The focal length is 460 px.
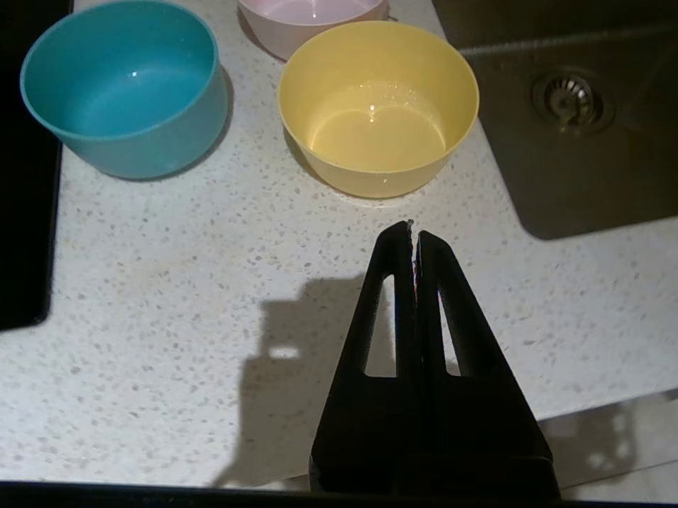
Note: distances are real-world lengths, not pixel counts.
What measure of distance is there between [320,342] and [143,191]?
6.04 inches

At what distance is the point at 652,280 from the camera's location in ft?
0.87

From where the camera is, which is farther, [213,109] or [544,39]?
[544,39]

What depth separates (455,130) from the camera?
0.29 meters

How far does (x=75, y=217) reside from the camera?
0.968ft

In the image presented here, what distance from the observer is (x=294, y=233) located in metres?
0.29

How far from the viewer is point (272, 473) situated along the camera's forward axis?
0.23 meters

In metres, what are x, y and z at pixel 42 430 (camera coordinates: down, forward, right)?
(0.092, 0.242, -0.153)

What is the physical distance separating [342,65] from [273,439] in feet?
0.81

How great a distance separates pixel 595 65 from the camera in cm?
63.5

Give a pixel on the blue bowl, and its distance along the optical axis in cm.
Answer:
(123, 84), 33.1 cm

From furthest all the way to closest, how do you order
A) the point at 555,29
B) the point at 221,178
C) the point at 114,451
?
1. the point at 555,29
2. the point at 221,178
3. the point at 114,451

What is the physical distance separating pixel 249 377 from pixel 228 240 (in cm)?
8.5

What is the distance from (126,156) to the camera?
27.5cm

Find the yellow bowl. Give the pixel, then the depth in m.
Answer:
[377,106], 0.330 m

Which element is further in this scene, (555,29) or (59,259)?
(555,29)

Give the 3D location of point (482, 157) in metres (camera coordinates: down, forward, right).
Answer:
(-0.066, 0.308, 0.098)

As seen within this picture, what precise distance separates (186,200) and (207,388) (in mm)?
121

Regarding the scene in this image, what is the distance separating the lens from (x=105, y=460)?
23.4 cm
